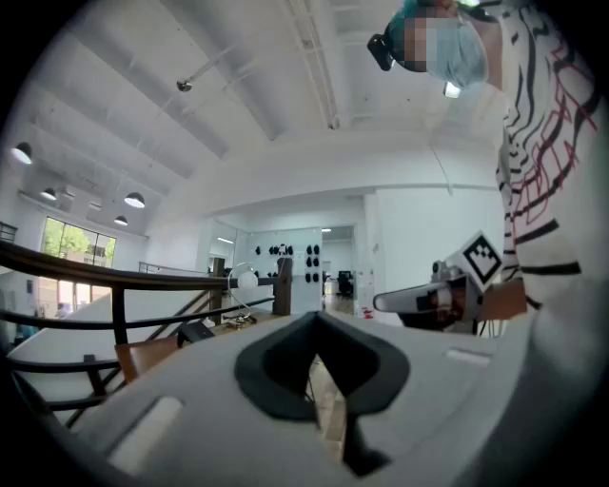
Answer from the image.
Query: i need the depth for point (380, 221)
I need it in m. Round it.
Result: ~1.76 metres
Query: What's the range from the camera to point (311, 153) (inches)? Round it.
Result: ~89 inches
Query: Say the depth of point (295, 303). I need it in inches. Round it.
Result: ~153 inches
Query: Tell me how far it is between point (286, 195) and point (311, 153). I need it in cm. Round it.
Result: ~89 centimetres
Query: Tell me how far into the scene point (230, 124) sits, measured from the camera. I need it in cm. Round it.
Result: ~228 centimetres
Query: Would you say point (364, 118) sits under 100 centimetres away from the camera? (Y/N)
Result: N
